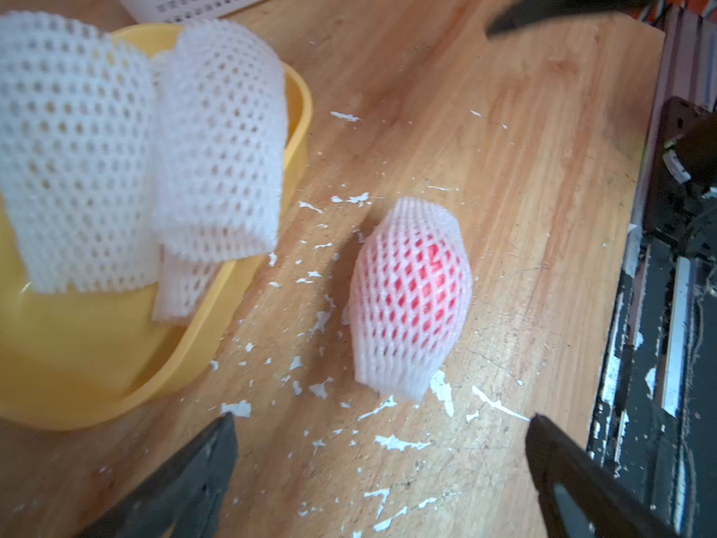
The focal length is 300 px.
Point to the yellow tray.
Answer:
(63, 401)

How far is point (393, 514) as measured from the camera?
0.634 ft

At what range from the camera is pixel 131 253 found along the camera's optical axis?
0.645ft

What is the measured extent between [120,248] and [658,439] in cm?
39.1

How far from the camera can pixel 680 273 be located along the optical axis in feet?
0.847

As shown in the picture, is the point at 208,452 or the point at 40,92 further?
the point at 40,92

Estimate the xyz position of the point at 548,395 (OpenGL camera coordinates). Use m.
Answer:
(0.144, -0.089, -0.219)

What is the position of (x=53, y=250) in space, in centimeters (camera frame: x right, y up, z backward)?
(-16.8, 1.0, -18.2)

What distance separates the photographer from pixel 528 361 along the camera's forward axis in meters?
0.227

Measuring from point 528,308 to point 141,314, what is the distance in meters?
0.292

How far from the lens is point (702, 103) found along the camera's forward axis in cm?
33.5

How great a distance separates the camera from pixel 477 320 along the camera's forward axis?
236 millimetres

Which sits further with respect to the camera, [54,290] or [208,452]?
[54,290]

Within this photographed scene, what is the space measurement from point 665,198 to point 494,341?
24.0cm

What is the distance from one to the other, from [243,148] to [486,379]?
8.45 inches

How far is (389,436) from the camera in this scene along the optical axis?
20.7 cm

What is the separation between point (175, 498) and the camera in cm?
7.5
